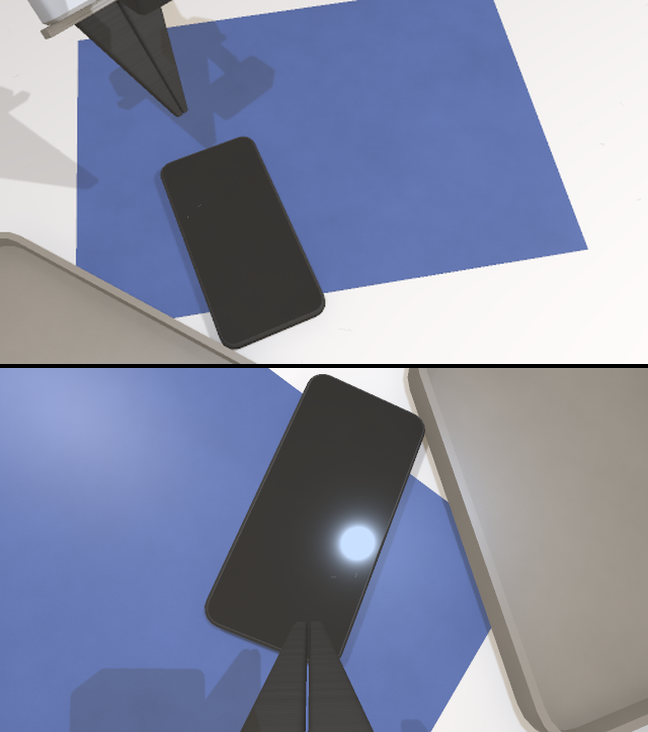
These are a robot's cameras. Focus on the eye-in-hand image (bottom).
Q1. depth of the phone located at (318,517)
A1. approx. 19.1 centimetres

Q2. Who's closer to the camera, the tray located at (552,528) or the spot at pixel (294,590)?
A2. the spot at pixel (294,590)

Q3. Check whether the spot at pixel (460,427) lies at a greater depth than the spot at pixel (326,623). True or false?
A3. true

Q4. How much distance lies between the tray located at (552,528) and the phone located at (318,517), point to point?
A4. approx. 14.8 centimetres

